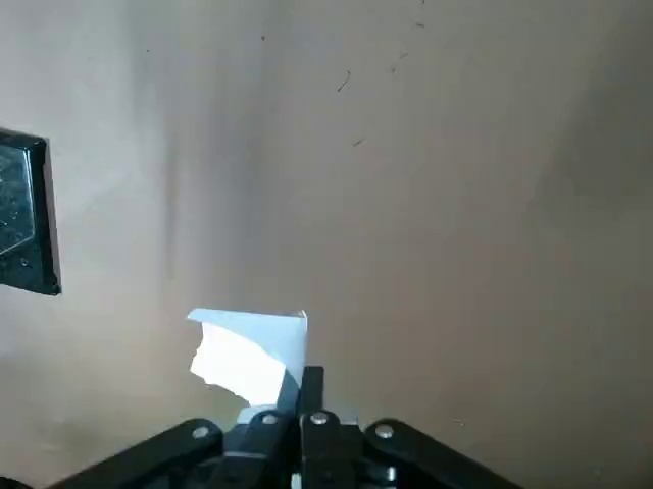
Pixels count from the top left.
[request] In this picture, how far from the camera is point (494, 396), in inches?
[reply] 21 inches
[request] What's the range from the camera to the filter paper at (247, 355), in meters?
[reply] 0.16 meters
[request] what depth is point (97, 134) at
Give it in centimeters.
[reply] 42 centimeters
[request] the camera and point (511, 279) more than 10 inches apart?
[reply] Yes
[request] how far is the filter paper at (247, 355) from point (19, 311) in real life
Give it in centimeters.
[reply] 55 centimeters
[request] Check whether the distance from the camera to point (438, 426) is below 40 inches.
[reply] Yes
